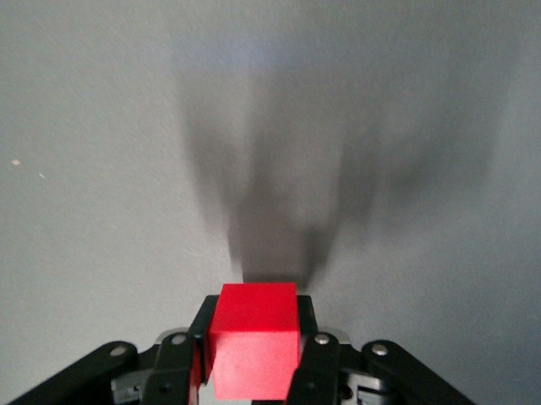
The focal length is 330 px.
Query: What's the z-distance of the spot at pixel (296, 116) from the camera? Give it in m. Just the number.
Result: 0.145
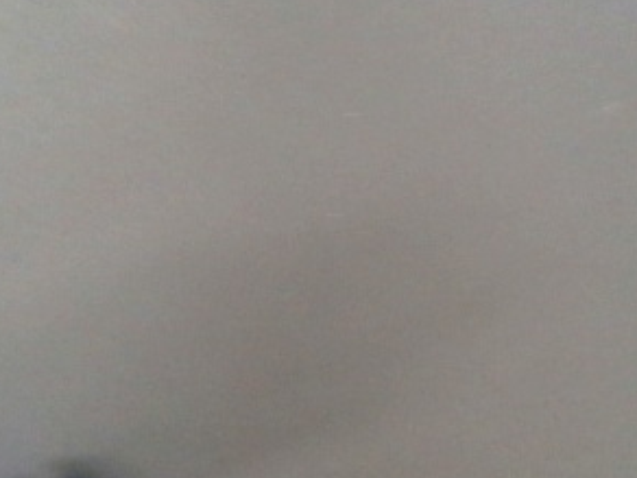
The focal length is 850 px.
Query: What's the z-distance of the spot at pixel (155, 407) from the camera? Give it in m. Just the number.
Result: 0.623
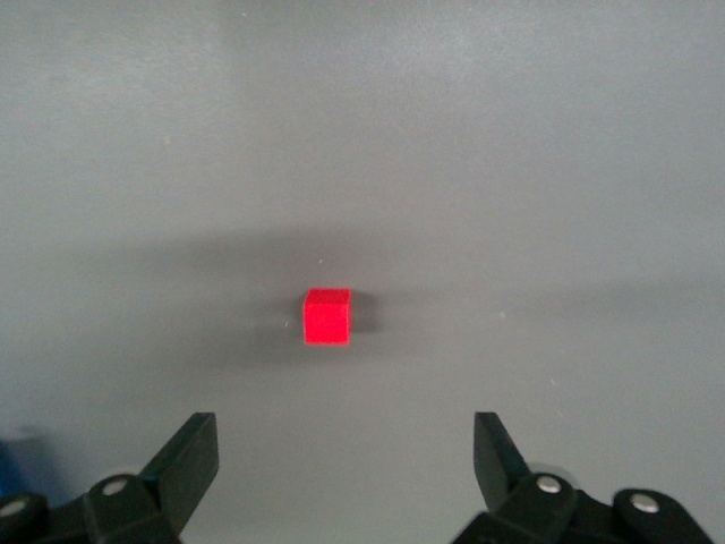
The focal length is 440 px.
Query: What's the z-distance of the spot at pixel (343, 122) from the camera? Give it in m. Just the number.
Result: 0.332
